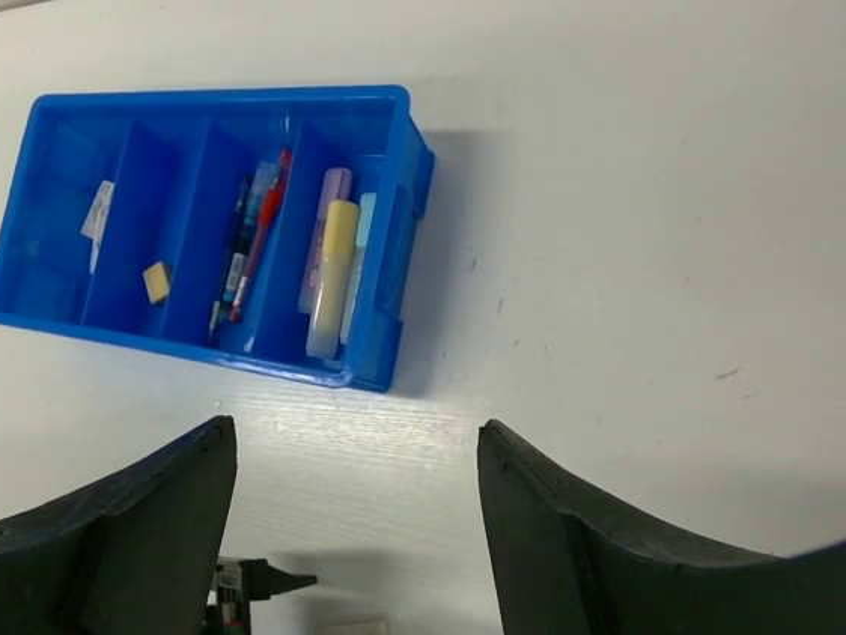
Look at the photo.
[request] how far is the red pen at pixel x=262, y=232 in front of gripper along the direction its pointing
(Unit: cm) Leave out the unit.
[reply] 30.8
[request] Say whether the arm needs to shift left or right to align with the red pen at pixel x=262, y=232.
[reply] left
